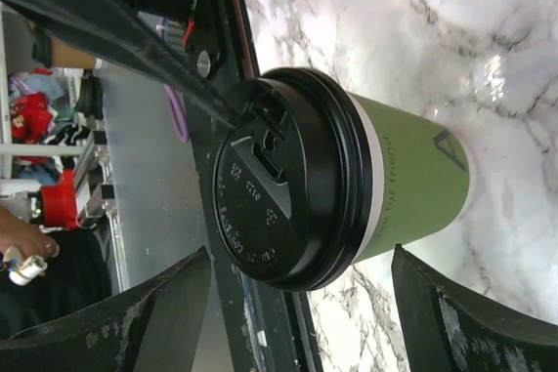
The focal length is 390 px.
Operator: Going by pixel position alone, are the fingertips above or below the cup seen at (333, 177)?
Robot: In the picture, the fingertips are below the cup seen at (333, 177).
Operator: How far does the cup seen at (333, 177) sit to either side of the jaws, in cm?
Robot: Something like 1.2 centimetres right.
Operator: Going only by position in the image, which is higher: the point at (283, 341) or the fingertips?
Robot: In the image, the fingertips appear higher than the point at (283, 341).
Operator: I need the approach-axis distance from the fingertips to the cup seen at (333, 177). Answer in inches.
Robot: 0.3 inches.
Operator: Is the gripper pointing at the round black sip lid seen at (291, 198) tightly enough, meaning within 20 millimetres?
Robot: no
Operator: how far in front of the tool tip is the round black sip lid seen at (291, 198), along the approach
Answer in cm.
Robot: 0.6 centimetres along the approach axis.
